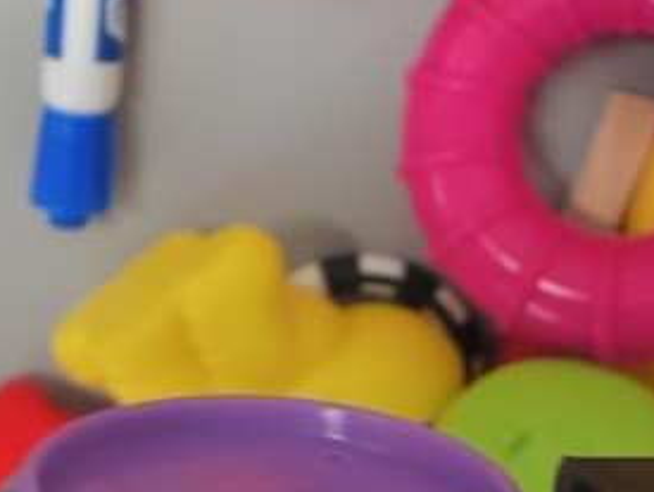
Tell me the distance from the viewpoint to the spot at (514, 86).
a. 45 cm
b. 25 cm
b.
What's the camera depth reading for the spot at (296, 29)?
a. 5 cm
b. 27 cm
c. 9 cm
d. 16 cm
b.
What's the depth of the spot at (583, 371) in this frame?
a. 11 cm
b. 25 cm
b.
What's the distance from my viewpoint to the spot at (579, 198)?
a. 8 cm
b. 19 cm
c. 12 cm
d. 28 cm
d.
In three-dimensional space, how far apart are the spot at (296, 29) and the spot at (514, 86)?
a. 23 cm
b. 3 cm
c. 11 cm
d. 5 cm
d.
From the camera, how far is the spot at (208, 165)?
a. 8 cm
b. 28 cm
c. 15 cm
b.
